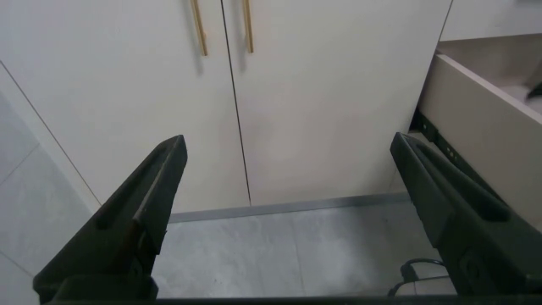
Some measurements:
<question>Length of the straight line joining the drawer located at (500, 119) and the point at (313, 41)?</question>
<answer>0.330m</answer>
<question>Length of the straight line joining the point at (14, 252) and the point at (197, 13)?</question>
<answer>0.567m</answer>
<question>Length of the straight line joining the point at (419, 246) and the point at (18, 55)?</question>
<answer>1.017m</answer>
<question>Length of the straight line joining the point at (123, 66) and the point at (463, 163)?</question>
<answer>0.655m</answer>
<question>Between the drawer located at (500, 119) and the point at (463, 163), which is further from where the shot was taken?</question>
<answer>Probably the point at (463, 163).</answer>
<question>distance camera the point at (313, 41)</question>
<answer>0.513m or so.</answer>
